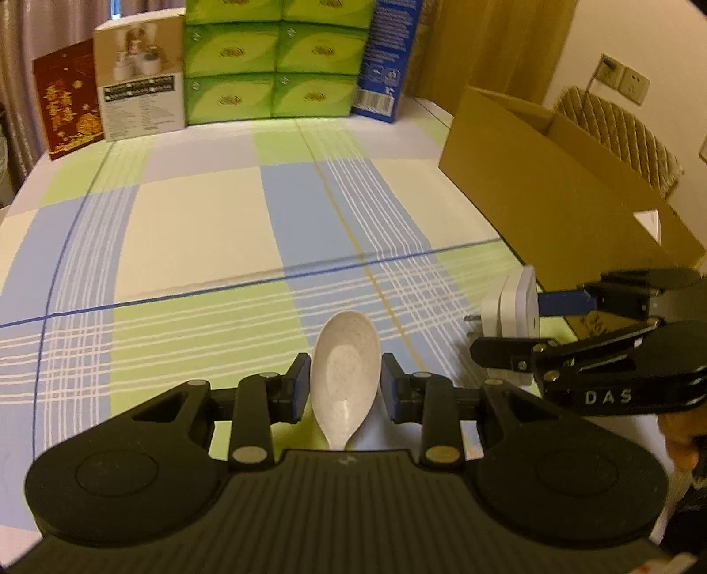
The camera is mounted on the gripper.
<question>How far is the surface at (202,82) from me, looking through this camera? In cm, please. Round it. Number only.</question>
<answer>37</answer>
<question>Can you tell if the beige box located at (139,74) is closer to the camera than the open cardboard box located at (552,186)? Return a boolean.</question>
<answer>False</answer>
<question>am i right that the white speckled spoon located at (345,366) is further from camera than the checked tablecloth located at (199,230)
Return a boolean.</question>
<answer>False</answer>
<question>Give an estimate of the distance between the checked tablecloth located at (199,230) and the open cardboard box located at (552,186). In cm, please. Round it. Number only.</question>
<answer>34</answer>
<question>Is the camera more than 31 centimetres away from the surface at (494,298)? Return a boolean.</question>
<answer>False</answer>
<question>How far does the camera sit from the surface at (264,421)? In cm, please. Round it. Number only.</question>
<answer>7</answer>
